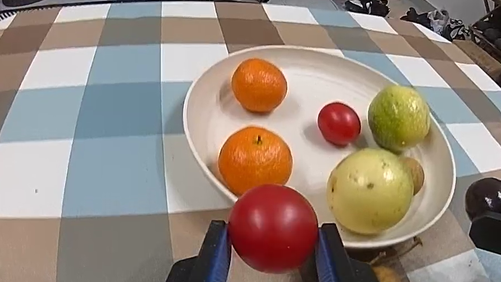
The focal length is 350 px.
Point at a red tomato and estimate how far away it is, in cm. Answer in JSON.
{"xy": [274, 227], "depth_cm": 10.9}
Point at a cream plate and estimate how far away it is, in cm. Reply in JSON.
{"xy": [320, 77], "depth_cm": 36.5}
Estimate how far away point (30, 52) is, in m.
0.33
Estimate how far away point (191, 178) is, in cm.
25.6
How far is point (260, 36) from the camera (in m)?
0.44
